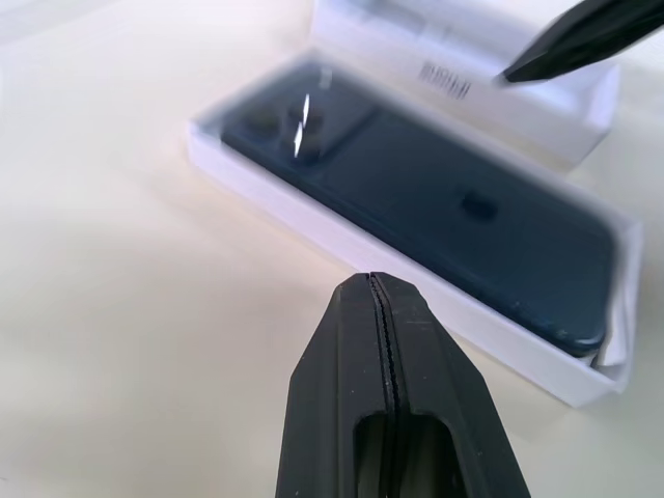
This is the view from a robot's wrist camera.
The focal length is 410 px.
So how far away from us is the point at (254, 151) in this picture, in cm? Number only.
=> 15.2
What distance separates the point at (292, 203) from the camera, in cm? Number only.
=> 15.4
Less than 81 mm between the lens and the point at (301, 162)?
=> No
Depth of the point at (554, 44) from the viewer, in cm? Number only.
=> 15.7
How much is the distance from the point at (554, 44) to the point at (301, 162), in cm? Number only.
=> 10.9
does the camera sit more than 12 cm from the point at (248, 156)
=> Yes
